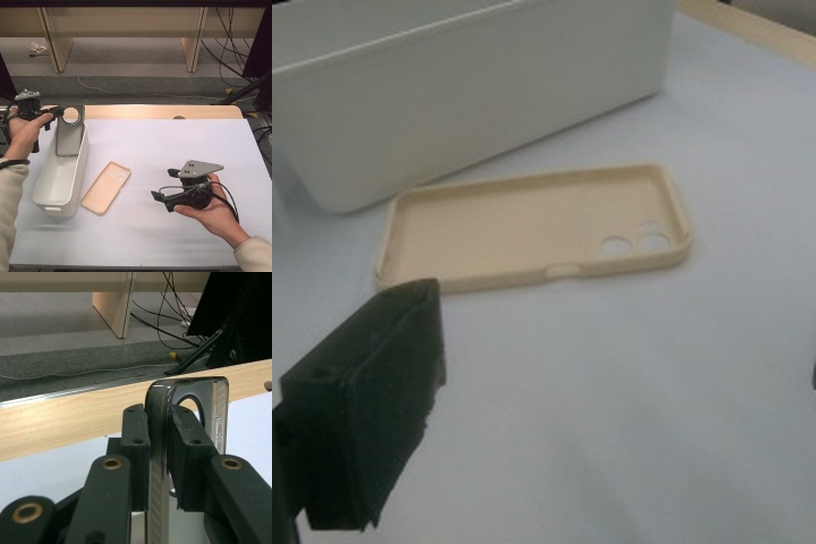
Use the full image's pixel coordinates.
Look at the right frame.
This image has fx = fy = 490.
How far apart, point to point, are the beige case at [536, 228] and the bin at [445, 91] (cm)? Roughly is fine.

9 cm.

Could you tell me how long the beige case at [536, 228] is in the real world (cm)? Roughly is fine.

17 cm.

